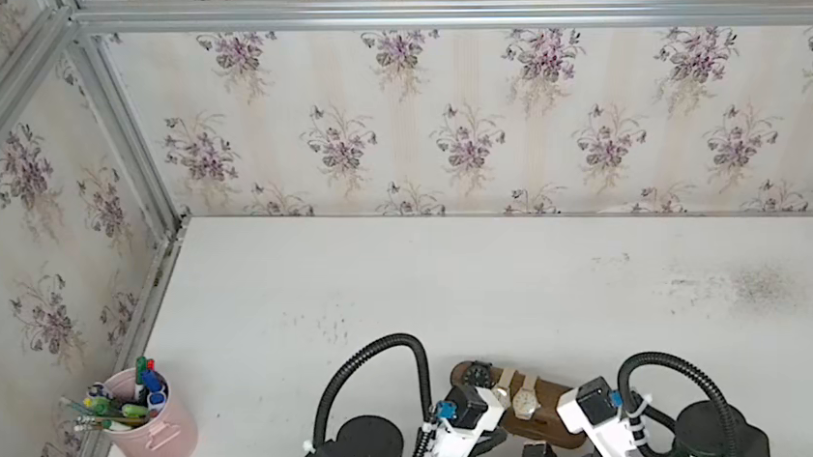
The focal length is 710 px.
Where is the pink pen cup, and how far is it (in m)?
(136, 407), 0.841 m
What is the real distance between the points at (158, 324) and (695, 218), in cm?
90.1
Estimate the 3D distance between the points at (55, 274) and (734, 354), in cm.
97.2
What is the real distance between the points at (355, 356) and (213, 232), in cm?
79.2
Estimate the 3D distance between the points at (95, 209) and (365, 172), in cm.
40.8
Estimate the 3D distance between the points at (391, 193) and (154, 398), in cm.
52.5
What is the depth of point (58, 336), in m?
0.95
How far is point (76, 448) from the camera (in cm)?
98.5
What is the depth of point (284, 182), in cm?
119.2
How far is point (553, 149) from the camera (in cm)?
116.5
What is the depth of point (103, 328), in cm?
106.4
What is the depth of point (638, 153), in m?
1.18
